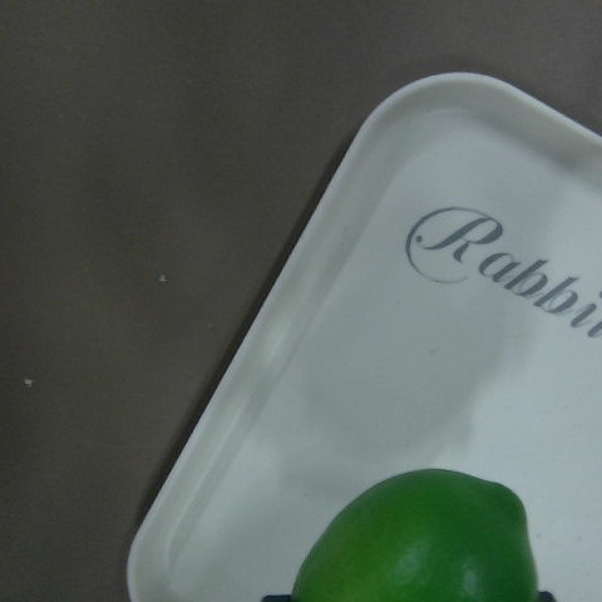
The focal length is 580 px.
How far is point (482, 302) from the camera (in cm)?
19.8
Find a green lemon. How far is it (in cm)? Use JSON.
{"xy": [415, 543], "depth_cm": 12.9}
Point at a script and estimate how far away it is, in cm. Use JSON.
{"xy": [528, 286], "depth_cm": 19.7}
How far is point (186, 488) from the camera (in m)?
0.21
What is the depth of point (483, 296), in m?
0.20
